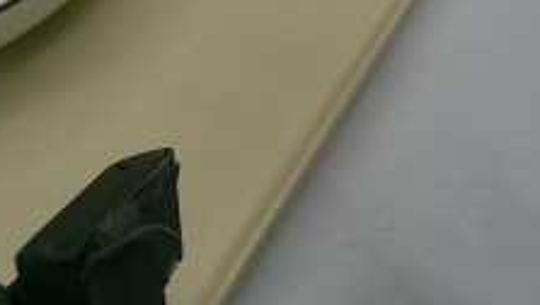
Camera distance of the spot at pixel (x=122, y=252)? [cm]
It's 7.4 centimeters away.
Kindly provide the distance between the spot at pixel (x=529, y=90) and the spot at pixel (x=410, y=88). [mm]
Estimated: 40 millimeters.
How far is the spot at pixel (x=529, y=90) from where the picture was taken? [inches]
Roughly 6.6 inches.
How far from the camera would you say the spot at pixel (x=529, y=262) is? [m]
Roughly 0.141 meters from the viewpoint.
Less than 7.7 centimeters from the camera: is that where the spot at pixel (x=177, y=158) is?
no
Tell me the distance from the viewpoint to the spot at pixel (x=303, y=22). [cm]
Around 18.7 centimeters.
